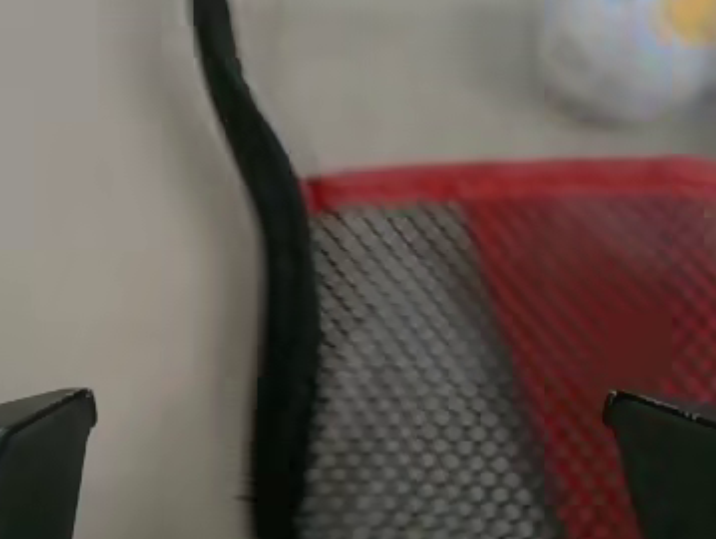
Please report the distance between the lens and the spot at column 344, row 236. I need it in m.
approx. 0.195 m
how much farther is the spot at column 707, row 232 compared to the spot at column 667, row 434
I need it in m.
approx. 0.108 m
Range to the spot at column 465, row 210, in m?
approx. 0.198 m
Estimate depth: the spot at column 463, row 460. I need it in m.
approx. 0.165 m
Range to the spot at column 70, row 474, in m?
approx. 0.088 m
What's the distance to the spot at column 681, row 426 from the camera position, in m?
approx. 0.089 m
